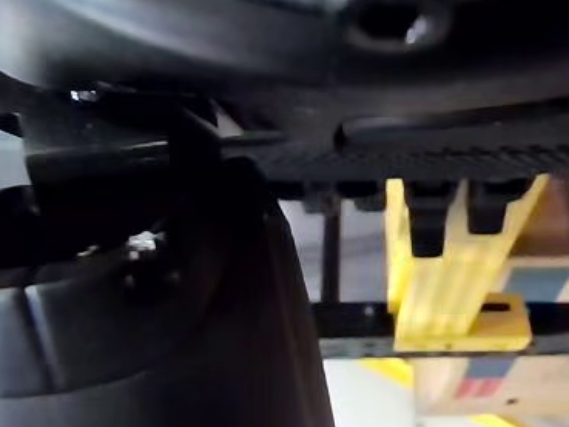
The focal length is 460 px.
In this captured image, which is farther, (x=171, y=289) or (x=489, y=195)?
(x=489, y=195)

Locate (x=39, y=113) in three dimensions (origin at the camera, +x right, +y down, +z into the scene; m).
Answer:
(-0.031, -0.012, 0.065)

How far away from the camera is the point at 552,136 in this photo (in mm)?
64

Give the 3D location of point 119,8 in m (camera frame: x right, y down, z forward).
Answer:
(-0.017, -0.021, 0.053)

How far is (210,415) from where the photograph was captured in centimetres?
5.8

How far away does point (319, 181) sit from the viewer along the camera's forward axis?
8.7cm

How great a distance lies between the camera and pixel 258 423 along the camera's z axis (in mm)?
63

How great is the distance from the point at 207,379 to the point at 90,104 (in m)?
0.038

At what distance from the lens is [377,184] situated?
0.097 m

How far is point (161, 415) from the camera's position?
5.6cm

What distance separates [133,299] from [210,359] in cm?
1.2

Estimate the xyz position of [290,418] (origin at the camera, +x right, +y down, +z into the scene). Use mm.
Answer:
(1, 31, 68)

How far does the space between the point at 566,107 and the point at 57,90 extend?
0.219 feet

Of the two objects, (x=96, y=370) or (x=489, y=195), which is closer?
(x=96, y=370)

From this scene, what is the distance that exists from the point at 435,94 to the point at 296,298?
0.037 meters

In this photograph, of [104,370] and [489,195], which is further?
[489,195]

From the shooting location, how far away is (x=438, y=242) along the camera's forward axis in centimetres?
12.1

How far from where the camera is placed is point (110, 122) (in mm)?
63

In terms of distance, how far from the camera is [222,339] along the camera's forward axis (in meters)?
0.059
